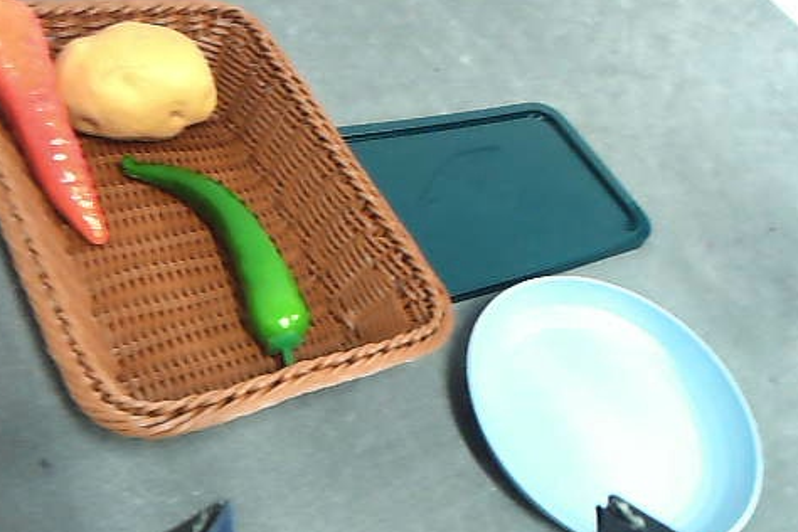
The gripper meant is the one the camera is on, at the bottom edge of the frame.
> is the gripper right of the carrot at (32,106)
Yes
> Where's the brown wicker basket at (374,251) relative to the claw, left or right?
Left
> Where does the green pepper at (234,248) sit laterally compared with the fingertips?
Left by 100 mm
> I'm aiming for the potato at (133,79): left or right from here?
Left
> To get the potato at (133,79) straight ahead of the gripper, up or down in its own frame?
Up
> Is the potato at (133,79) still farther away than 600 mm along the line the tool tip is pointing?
No
